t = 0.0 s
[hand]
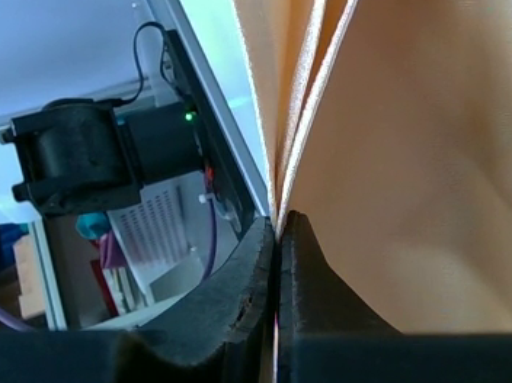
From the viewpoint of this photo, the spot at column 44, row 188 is 43.2 centimetres away.
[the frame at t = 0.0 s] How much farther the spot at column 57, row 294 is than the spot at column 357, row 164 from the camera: 221.0 centimetres.
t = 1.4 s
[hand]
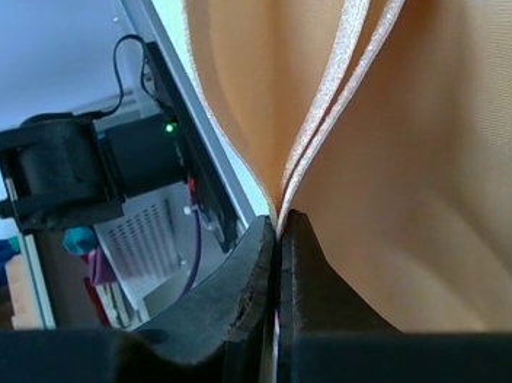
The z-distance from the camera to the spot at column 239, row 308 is 8.7 centimetres.
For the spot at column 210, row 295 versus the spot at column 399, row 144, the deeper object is the spot at column 399, row 144.
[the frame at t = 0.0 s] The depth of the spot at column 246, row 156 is 43.9 centimetres.
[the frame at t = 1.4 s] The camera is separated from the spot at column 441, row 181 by 14.1 centimetres.
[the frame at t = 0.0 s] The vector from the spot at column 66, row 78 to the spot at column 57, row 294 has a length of 177.0 centimetres.
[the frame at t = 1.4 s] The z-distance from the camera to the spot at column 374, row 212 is 17.9 centimetres.
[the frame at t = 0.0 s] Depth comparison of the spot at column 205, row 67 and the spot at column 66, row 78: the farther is the spot at column 66, row 78.
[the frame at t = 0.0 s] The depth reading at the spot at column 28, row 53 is 72.7 centimetres.
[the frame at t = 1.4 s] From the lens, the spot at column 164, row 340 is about 7.3 centimetres away.
